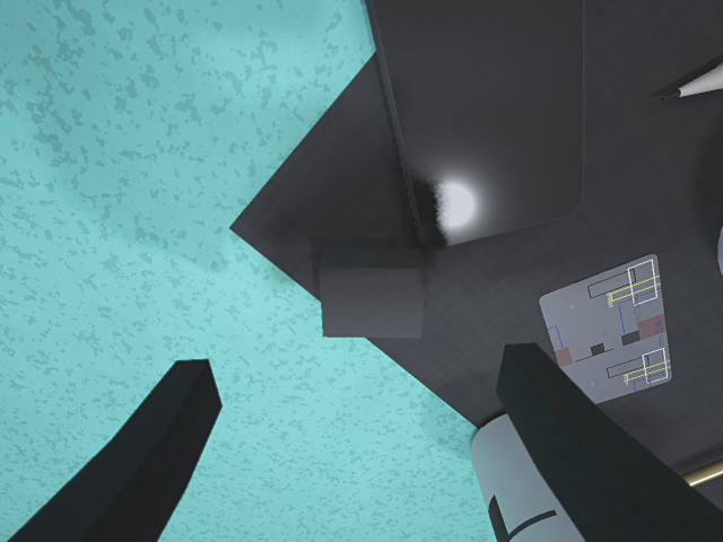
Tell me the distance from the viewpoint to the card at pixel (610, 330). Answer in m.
0.166
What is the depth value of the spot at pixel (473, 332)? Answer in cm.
16.8
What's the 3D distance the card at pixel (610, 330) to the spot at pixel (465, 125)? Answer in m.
0.131
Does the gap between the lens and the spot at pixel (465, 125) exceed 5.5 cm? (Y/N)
Y.
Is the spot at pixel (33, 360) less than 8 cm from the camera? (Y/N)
N.
